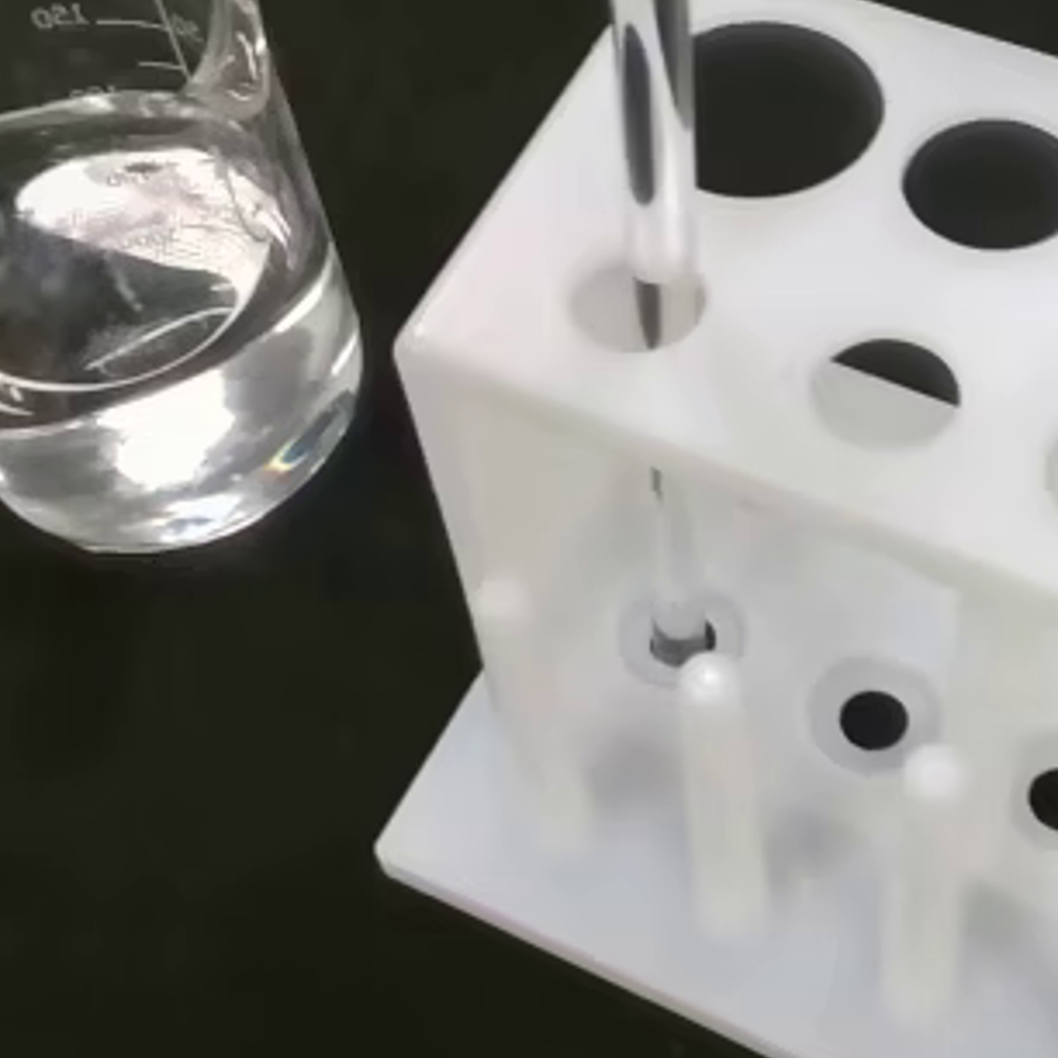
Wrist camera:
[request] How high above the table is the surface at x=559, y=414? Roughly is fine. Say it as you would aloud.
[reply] nine centimetres
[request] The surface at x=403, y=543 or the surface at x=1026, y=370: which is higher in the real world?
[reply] the surface at x=1026, y=370
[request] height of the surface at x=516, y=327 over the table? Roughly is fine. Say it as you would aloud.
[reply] nine centimetres
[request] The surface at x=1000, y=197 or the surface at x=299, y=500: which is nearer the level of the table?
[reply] the surface at x=299, y=500
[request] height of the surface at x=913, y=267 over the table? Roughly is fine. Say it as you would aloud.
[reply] nine centimetres
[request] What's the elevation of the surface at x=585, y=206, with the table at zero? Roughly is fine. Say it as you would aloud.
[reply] nine centimetres
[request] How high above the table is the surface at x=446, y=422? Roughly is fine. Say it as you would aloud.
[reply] eight centimetres
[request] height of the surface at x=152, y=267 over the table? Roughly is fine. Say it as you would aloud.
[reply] six centimetres
